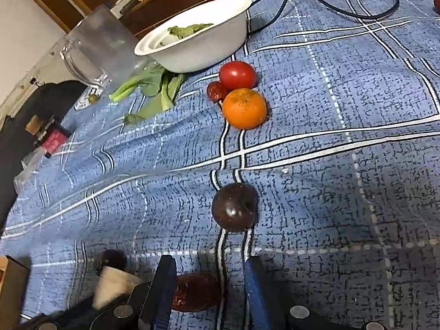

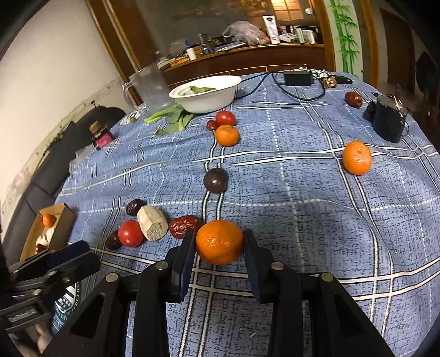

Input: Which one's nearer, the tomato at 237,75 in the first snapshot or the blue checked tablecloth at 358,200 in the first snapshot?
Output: The blue checked tablecloth.
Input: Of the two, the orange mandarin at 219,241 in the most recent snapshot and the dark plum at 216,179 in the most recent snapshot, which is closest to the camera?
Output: The orange mandarin.
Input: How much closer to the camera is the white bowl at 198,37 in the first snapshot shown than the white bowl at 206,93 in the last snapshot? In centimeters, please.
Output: 3.7 centimeters.
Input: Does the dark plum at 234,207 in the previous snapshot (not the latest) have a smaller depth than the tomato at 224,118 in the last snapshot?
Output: Yes.
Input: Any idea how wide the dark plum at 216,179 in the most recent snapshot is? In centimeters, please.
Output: Approx. 2.7 centimeters.
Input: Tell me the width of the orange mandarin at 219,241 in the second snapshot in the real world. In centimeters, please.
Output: Approx. 3.1 centimeters.
